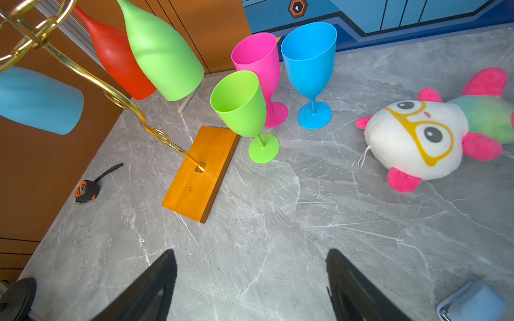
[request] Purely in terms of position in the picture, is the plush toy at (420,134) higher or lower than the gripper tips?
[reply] The plush toy at (420,134) is higher in the picture.
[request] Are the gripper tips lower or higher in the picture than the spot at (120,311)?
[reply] The gripper tips are higher in the picture.
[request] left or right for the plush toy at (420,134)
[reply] Right!
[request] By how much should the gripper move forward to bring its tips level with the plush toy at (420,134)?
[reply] 6.5 in more.
